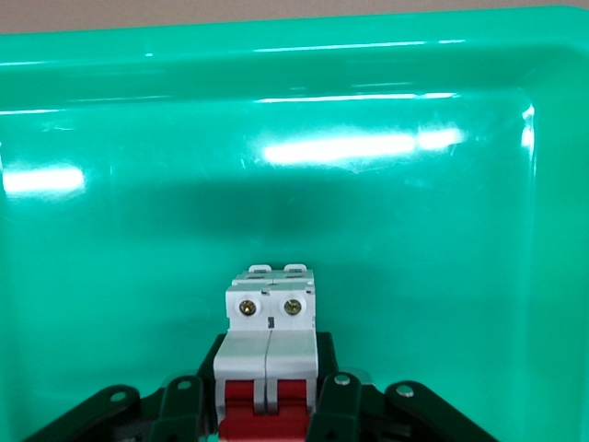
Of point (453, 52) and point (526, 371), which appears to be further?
point (526, 371)

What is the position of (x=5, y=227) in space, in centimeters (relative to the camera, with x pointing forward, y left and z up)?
(18.5, 15.3, -0.3)

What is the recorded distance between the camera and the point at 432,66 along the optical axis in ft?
0.50

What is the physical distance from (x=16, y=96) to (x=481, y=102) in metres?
0.22

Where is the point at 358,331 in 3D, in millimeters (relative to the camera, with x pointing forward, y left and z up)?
(187, -32, -57)

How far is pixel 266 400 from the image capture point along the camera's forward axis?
126 millimetres

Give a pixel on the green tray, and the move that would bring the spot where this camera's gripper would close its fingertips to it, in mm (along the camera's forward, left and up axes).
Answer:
[442,231], offset (14, -84, 55)

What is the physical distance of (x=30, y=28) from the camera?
172mm

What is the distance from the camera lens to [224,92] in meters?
0.17

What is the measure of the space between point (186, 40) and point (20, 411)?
8.63 inches

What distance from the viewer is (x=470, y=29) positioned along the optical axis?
0.447ft

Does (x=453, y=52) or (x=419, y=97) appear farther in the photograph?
(x=419, y=97)

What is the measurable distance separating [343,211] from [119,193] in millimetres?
114

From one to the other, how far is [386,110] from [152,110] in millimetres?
114

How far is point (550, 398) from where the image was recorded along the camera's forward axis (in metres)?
0.17

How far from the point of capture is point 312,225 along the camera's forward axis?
18.0 cm

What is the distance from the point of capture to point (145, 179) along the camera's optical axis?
0.18 meters

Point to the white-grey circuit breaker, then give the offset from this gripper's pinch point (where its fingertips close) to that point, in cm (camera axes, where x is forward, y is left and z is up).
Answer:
[271,336], offset (-2.3, -0.1, 1.5)
